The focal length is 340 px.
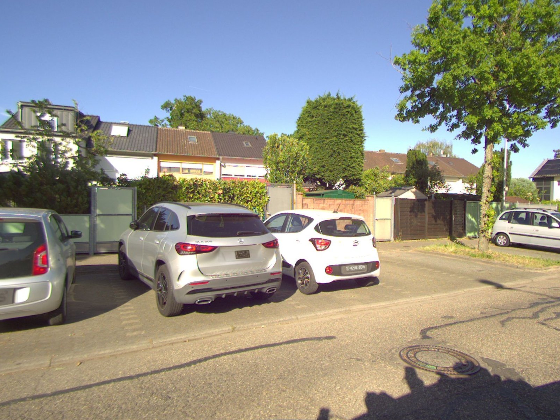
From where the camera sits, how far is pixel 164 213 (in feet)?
17.6

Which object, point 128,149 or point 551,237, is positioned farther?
point 128,149

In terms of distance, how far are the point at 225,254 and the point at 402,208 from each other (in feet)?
39.3

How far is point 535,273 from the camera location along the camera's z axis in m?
8.78

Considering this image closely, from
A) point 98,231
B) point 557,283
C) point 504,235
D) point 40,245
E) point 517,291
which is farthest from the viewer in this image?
point 504,235

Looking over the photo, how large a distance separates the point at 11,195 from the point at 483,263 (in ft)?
42.5

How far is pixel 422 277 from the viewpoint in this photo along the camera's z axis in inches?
309

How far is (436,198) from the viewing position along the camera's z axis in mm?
16446

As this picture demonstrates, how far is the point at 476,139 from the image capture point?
12940mm

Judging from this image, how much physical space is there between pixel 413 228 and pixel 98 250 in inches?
501

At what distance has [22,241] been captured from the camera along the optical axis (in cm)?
434

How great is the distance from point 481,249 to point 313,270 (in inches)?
320

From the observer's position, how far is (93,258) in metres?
8.76

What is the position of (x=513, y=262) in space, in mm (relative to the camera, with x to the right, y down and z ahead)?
(6711, 1449, 9675)

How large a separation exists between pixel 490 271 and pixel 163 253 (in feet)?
27.0

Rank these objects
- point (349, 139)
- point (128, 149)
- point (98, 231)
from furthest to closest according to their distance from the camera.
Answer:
point (128, 149) → point (349, 139) → point (98, 231)

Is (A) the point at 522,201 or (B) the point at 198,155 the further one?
(B) the point at 198,155

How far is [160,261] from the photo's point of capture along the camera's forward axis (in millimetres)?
5236

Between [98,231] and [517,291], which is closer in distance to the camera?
[517,291]

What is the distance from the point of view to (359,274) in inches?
255

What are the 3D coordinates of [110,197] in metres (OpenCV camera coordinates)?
(-4.70, -0.34, 9.72)

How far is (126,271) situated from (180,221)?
286 cm

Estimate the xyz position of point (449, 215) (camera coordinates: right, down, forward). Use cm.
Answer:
(839, 28, 1682)
